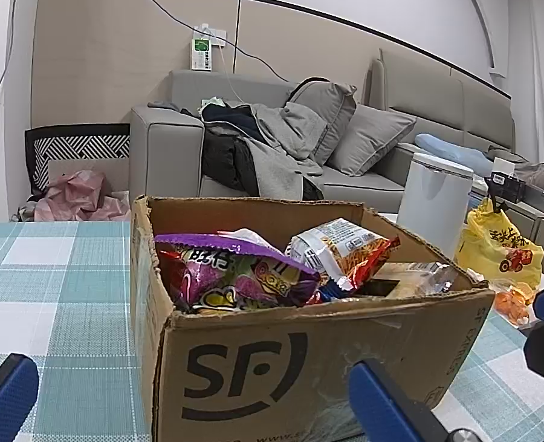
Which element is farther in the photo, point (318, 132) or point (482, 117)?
point (482, 117)

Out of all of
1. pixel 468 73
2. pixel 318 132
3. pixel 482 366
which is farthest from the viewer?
pixel 468 73

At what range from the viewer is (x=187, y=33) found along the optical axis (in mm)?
2172

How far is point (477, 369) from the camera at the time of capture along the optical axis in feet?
1.07

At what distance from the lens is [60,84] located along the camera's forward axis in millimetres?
1895

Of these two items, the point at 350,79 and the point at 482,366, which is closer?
the point at 482,366

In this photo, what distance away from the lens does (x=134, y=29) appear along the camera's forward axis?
6.589 ft

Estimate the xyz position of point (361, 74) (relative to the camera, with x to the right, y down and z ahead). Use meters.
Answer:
(0.773, -1.197, 2.844)

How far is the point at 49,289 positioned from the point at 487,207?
3.821 ft

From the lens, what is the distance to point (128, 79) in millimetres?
2082

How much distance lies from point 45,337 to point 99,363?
2.48 inches

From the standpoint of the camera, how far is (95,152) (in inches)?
80.88

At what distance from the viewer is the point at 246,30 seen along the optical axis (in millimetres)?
2354

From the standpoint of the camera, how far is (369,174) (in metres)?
2.25

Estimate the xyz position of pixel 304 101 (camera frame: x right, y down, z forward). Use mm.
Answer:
(215, -703, 2135)

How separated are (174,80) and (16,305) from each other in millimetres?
2060

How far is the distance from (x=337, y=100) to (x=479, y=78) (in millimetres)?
2530

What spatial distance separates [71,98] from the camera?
195.3cm

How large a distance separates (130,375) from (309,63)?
273.9 centimetres

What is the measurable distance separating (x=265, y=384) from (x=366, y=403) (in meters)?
0.09

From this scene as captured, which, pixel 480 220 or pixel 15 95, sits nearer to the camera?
pixel 480 220

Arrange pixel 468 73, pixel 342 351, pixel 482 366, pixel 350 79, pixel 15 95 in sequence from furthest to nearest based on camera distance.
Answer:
pixel 468 73 > pixel 350 79 > pixel 15 95 > pixel 482 366 > pixel 342 351

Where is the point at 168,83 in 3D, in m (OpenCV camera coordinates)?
(-0.616, -0.885, 2.182)
